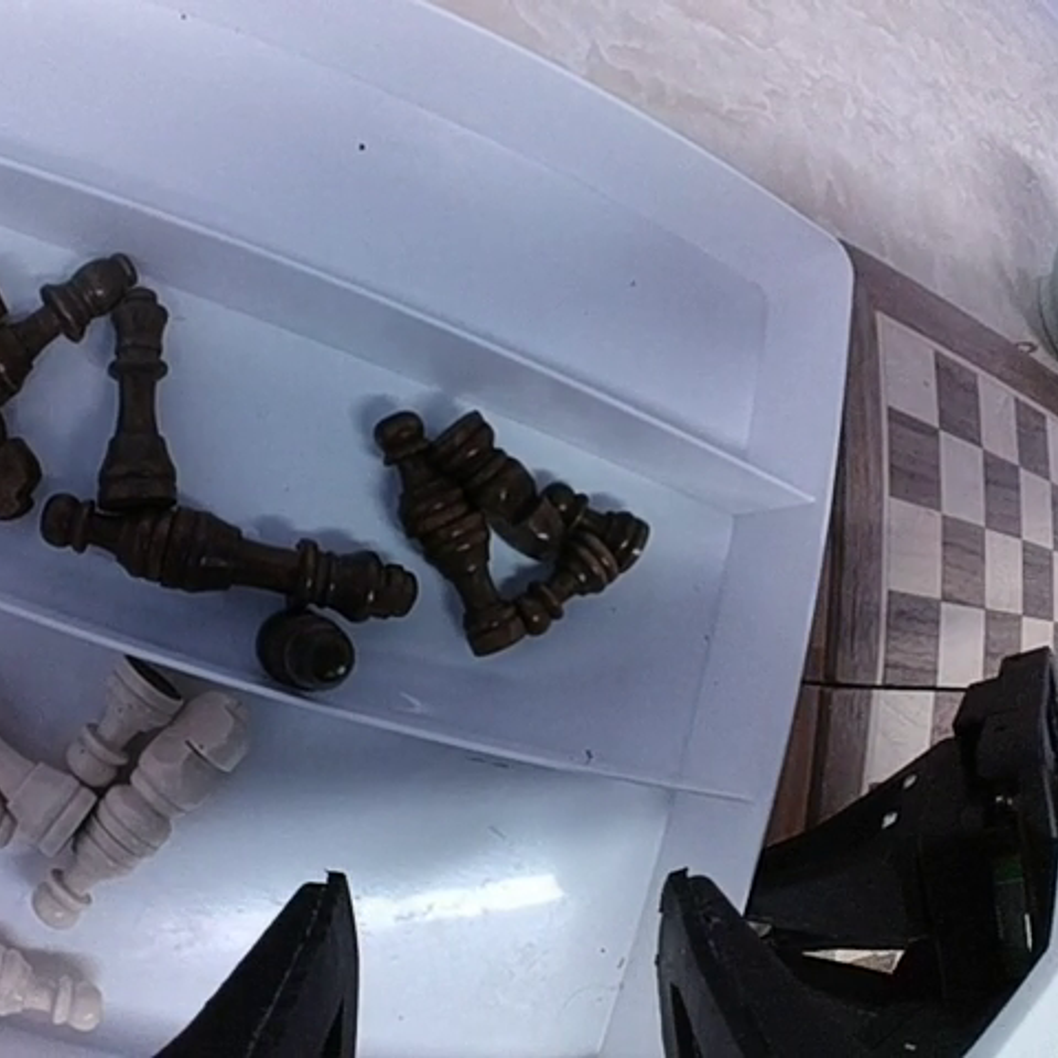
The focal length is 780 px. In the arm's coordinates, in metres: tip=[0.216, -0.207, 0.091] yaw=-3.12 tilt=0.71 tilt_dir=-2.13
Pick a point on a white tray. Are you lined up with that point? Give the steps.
White tray: pixel (514, 199)
Where the gripper would land if lowered straight down: (349, 795)
Gap right in the picture: about 0.044 m
Gap up in the picture: about 0.155 m
Picture right, in the arm's axes = (cos(yaw), sin(yaw)) = (cos(-3.12), sin(-3.12)) = (-1.000, -0.022)
Picture up, in the arm's axes = (-sin(yaw), cos(yaw)) = (0.022, -1.000)
Move = gap right * picture right + gap up * picture up = 0.044 * (-1.000, -0.022) + 0.155 * (0.022, -1.000) = (-0.041, -0.156) m
Target = tip + move = (0.216, -0.207) + (-0.041, -0.156) = (0.175, -0.363) m
Distance to move = sqrt((-0.041)^2 + (-0.156)^2) = 0.161 m
Lined up (within 0.02 m)? 0.161 >= 0.02, so no
